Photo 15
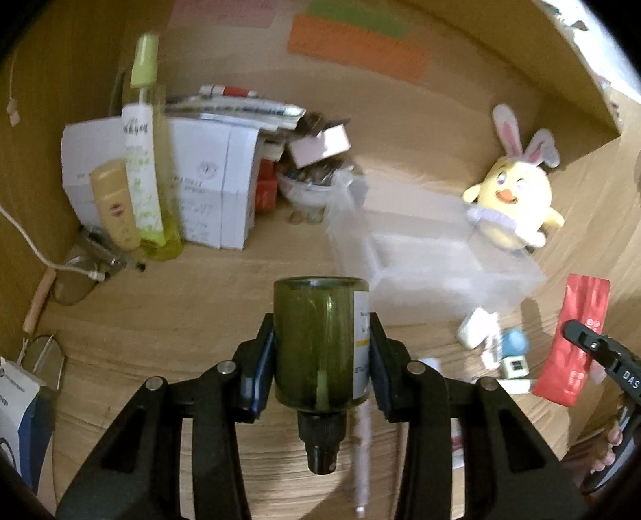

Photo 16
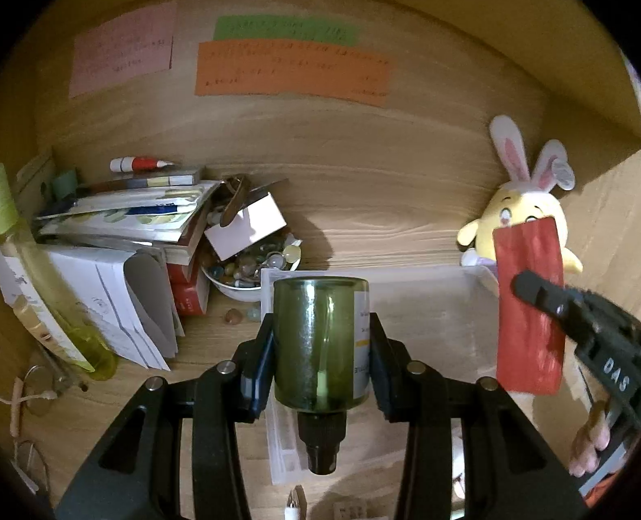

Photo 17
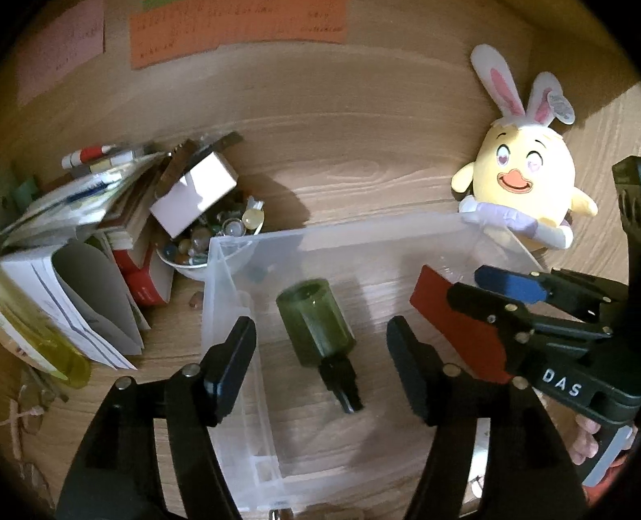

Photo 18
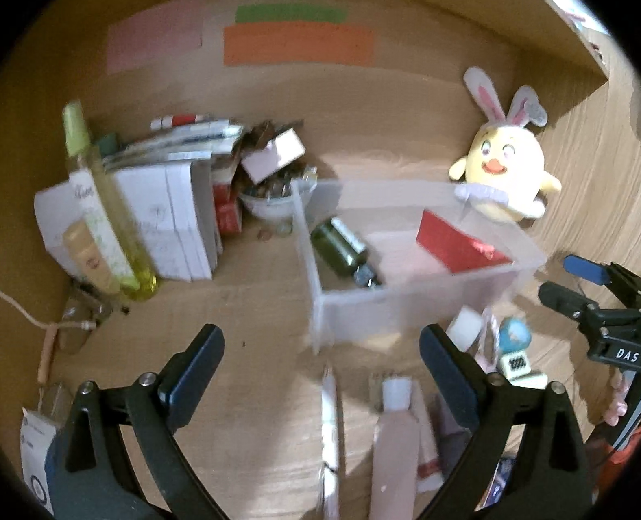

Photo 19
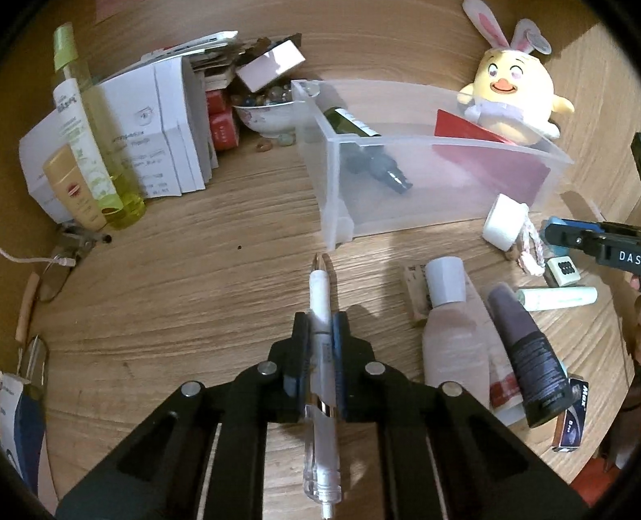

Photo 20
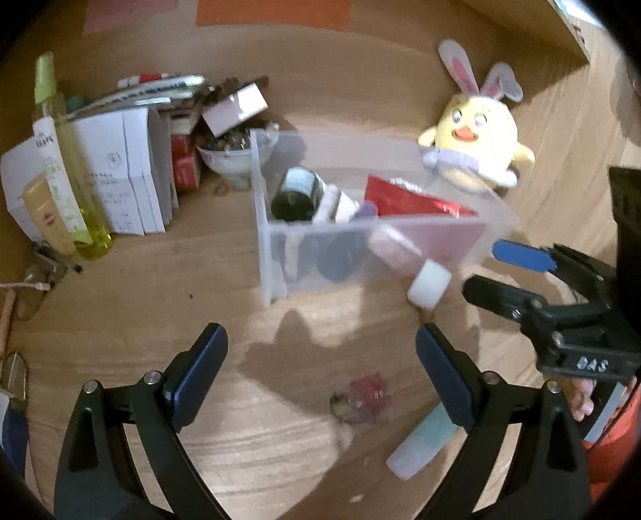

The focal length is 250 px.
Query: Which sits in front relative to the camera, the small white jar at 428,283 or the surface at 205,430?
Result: The surface at 205,430 is the nearer one.
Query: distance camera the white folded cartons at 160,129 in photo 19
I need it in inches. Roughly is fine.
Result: That's 6 inches.
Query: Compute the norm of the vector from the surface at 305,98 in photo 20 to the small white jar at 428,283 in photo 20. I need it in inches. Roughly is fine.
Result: Estimated: 12 inches.
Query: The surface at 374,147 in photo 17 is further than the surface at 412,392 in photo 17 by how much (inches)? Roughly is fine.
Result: The surface at 374,147 in photo 17 sits 8 inches further back.
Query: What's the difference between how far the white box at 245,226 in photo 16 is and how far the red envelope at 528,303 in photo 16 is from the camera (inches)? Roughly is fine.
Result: I'd say 4 inches.
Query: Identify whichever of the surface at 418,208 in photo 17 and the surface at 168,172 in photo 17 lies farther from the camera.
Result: Looks like the surface at 418,208 in photo 17.
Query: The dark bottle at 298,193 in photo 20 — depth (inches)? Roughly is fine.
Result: About 9 inches.
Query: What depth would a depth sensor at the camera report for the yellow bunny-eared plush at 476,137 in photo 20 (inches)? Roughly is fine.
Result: Approximately 12 inches.
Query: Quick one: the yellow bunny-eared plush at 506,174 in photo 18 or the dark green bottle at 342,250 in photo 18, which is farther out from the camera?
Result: the yellow bunny-eared plush
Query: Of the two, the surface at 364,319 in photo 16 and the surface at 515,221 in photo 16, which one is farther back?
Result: It's the surface at 515,221 in photo 16.
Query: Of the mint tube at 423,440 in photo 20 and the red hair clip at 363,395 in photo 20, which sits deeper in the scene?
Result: That would be the red hair clip.
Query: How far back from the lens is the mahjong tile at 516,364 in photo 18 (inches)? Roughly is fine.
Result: Depth: 7 inches.
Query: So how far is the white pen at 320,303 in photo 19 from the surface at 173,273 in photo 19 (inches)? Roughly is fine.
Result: I'd say 4 inches.
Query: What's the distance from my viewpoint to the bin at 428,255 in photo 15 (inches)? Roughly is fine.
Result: I'd estimate 13 inches.
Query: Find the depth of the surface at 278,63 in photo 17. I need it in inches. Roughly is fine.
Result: The depth is 7 inches.
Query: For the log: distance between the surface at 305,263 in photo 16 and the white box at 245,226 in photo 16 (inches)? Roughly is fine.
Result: Roughly 6 inches in a straight line.
